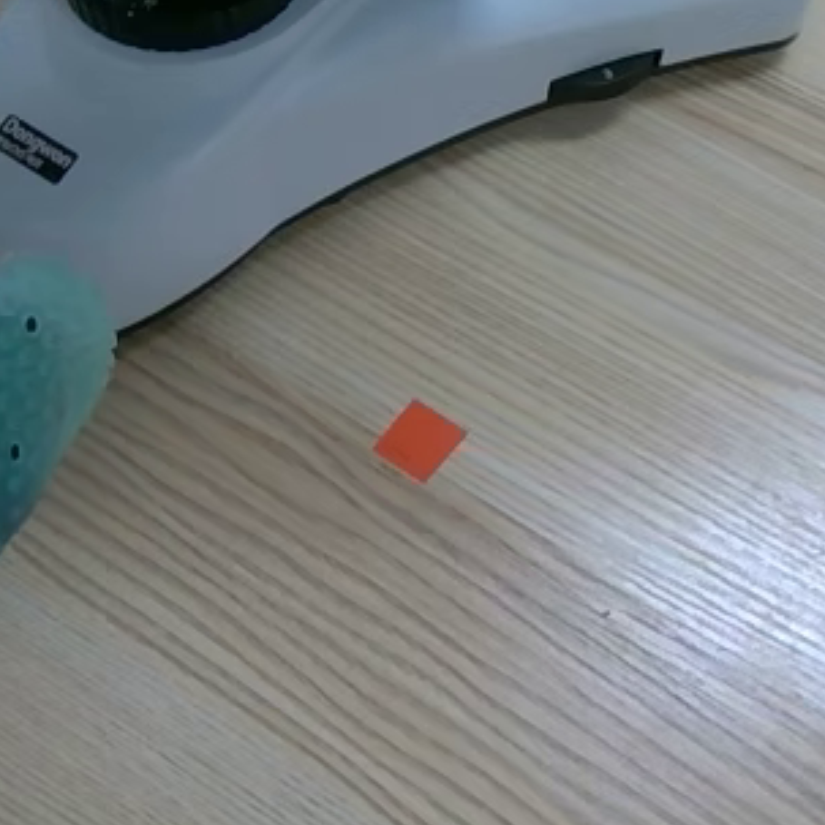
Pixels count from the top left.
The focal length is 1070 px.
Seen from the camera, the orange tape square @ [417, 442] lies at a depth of 30.1 cm.
